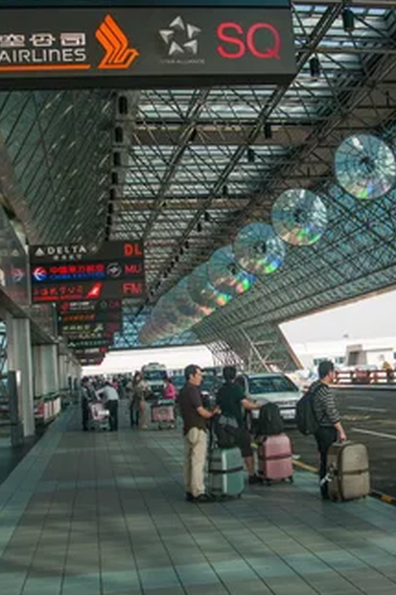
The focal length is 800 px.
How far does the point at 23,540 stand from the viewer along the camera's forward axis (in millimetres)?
9524

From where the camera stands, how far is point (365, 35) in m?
29.0

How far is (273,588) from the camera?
6696 mm

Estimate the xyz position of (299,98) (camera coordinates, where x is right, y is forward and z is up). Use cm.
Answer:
(452, 3525, 887)

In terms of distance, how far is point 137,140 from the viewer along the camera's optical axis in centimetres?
3580

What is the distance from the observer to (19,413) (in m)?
25.1

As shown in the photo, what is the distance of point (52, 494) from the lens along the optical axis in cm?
1321

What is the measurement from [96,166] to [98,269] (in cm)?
1050

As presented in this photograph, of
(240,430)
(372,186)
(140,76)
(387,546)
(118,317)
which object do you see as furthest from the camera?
(118,317)

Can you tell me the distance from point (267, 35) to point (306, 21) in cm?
2170

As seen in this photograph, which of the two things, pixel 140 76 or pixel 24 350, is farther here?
pixel 24 350

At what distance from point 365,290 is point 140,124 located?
3451 cm

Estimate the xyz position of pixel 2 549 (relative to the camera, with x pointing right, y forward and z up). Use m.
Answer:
(-2.17, 9.03, -2.81)

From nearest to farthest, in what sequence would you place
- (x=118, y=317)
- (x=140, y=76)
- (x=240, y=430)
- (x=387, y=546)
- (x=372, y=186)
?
1. (x=140, y=76)
2. (x=387, y=546)
3. (x=240, y=430)
4. (x=372, y=186)
5. (x=118, y=317)

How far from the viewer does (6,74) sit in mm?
5836

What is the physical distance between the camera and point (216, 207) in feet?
172

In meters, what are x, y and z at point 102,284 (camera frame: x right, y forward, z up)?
(-2.86, 24.12, 0.39)

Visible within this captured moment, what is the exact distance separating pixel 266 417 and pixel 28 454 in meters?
10.1

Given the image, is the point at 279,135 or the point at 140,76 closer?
the point at 140,76

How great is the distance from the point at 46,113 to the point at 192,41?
14.3 meters

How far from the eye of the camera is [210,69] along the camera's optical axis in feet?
19.8

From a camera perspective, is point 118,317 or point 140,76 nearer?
point 140,76

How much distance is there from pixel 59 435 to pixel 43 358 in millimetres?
14499
